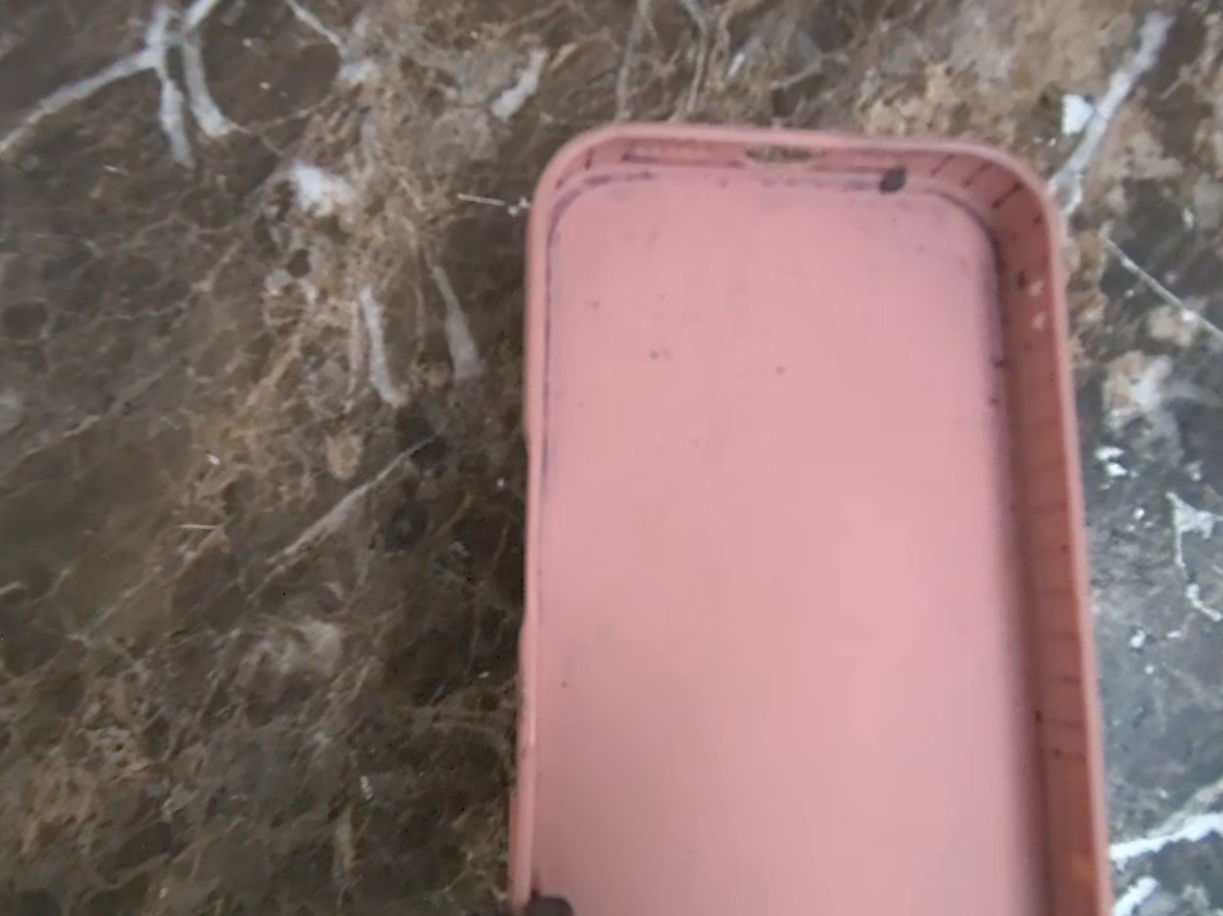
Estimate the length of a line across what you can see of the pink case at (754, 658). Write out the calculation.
Physical size ≈ 7.9 cm
Edge pixels: (521, 672), (1089, 640)
Size in the image = √((1089 − 521)² + (672 − 640)²) = 569 px
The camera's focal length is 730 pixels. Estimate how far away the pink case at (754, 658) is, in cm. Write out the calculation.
Depth = focal length × physical size ÷ size in the image = 730 × 7.9 ÷ 569 = 10.1 cm
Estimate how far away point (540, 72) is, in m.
0.151
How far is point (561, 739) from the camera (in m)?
0.101
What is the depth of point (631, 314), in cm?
10.5
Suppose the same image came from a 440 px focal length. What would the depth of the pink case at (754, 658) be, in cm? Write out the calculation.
Depth = focal length × physical size ÷ size in the image = 440 × 7.9 ÷ 569 = 6.1 cm
